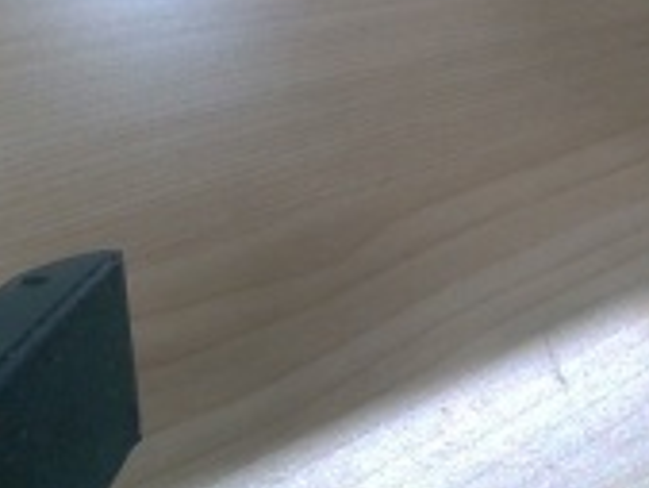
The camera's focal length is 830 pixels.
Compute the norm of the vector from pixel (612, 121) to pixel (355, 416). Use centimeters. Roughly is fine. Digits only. 10
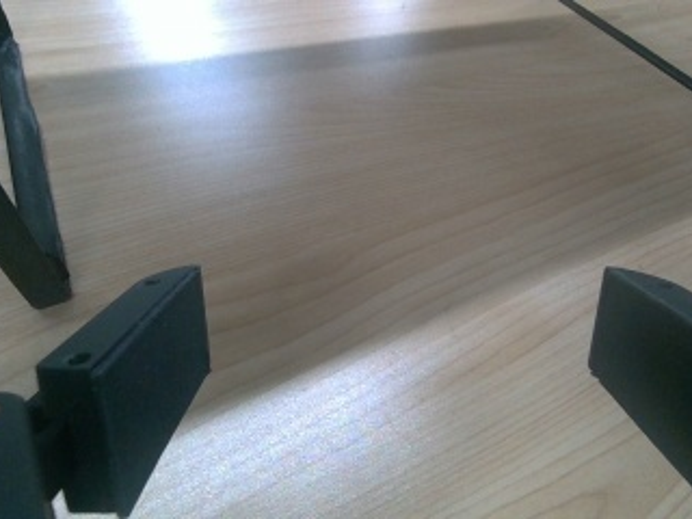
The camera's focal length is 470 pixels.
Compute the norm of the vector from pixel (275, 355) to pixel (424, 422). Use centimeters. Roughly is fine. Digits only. 5
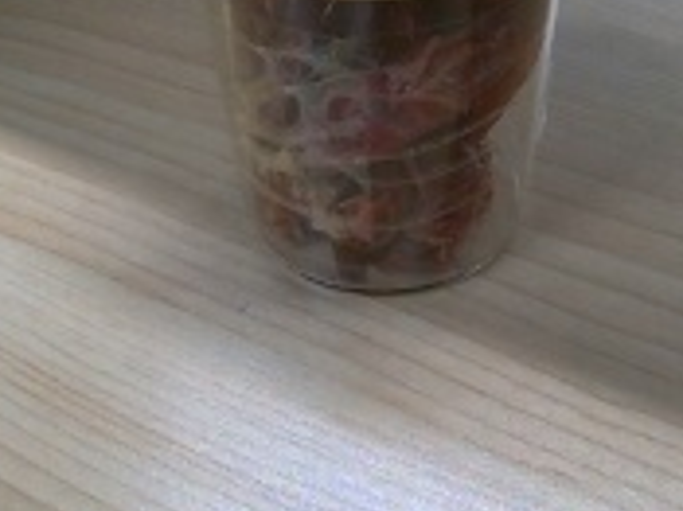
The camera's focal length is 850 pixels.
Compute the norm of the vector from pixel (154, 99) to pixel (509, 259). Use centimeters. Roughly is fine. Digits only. 10
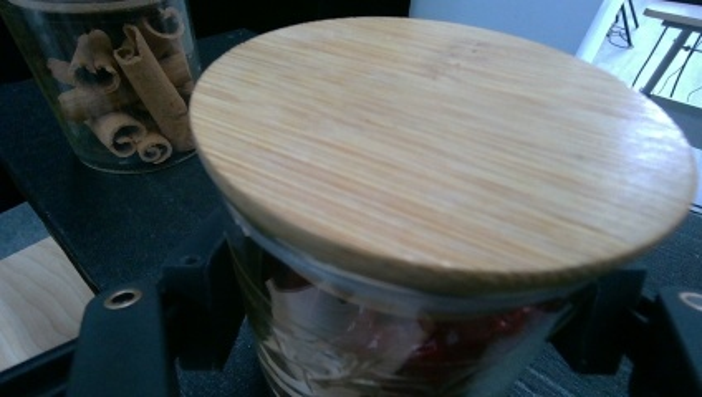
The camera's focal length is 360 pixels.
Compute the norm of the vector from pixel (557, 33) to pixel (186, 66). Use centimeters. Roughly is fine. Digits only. 167
